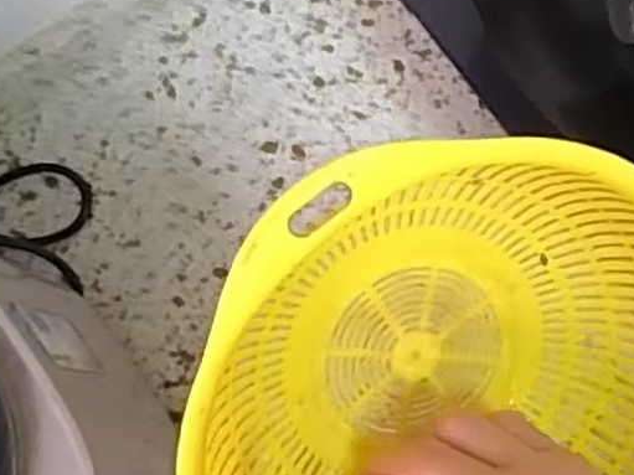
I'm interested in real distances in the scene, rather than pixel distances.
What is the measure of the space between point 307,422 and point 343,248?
7.9cm

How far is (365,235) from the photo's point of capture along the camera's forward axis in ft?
1.064

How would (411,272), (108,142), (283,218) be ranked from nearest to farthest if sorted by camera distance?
1. (283,218)
2. (411,272)
3. (108,142)

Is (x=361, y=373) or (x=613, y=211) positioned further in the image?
(x=361, y=373)

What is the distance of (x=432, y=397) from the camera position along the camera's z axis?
35.9cm

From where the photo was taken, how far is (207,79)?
0.640 m

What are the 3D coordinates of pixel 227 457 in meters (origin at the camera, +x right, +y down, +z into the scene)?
(-0.032, 0.084, 0.306)

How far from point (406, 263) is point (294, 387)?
70mm

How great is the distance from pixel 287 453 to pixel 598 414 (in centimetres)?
14.4

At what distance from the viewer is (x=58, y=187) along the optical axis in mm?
634

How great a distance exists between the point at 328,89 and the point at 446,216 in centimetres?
31.0

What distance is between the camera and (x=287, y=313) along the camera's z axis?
32.4 centimetres

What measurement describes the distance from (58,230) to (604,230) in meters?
0.430

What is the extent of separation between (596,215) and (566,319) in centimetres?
6.6

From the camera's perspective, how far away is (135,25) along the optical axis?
0.641 m

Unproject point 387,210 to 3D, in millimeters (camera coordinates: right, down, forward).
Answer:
(30, -10, 319)

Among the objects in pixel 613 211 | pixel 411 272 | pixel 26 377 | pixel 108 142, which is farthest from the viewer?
pixel 108 142

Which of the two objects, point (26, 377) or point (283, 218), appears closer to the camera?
point (283, 218)

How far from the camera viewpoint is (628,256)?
314 mm

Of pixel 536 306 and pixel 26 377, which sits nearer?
pixel 536 306

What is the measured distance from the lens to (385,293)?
341 mm

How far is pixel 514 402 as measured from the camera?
36.7 cm

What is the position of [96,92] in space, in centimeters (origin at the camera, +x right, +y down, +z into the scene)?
(-15.5, -10.4, 64.7)
